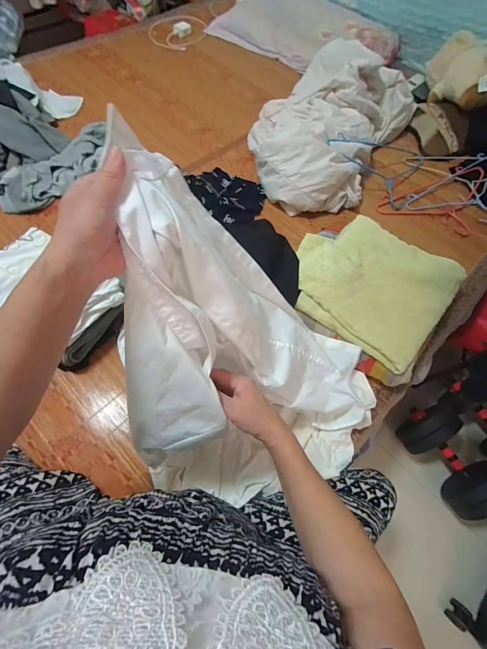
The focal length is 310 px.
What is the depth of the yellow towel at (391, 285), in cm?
73.4
